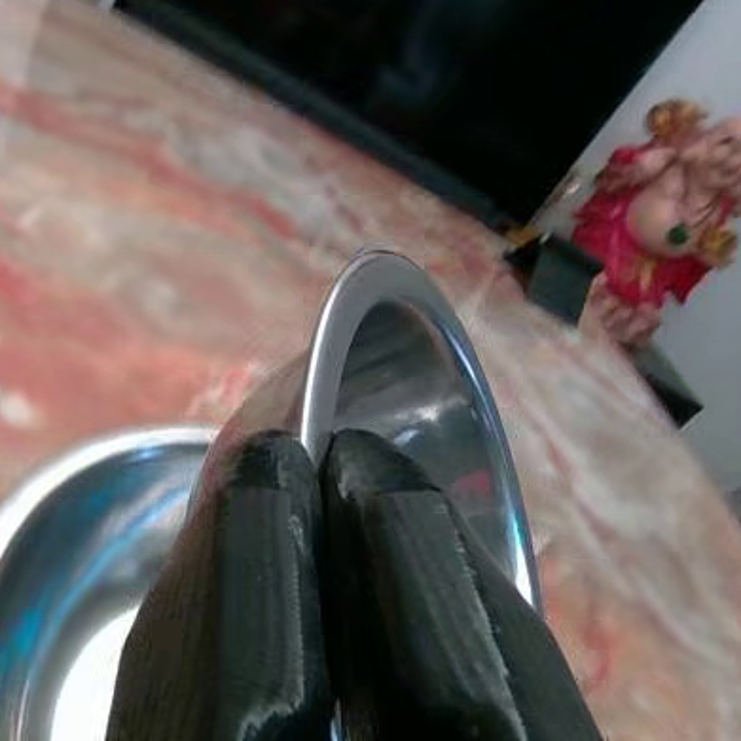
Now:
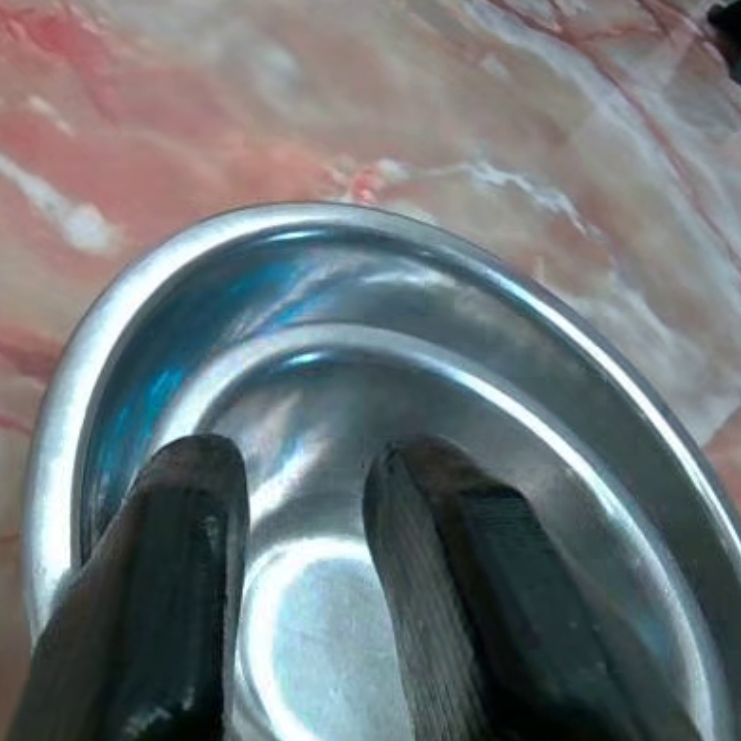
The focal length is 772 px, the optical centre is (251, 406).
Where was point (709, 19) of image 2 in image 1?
[505, 259]
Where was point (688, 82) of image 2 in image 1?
[494, 304]
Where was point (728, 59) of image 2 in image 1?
[523, 287]
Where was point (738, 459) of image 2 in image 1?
[552, 582]
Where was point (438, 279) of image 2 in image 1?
hidden
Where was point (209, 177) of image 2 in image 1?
[110, 375]
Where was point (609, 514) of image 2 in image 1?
hidden
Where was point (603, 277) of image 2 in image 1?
hidden
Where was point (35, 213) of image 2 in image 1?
out of view
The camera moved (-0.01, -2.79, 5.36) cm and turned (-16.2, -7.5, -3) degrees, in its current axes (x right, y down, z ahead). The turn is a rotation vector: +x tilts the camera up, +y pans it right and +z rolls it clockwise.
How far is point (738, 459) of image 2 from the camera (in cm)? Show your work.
Match in image 1: (552, 582)
Lens distortion: small
With the camera's turn undone = (552, 582) rotated by (16.2, 7.5, 3) degrees = (661, 383)
Disparity in x = 661 - 738 = -77 px
Pixels from centre = 661 - 251 = 410 px
Depth = (focal length * move right - pixels from centre * move ahead) / disparity = (772 * (-0.01) - 410 * 5.36) / (-77) = (-7.72 - 2197.6) / (-77) = -2205.32 / (-77) = 28.6 cm
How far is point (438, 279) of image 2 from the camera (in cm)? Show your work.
Match in image 1: hidden, so can't triangulate
Depth: about 18.2 cm
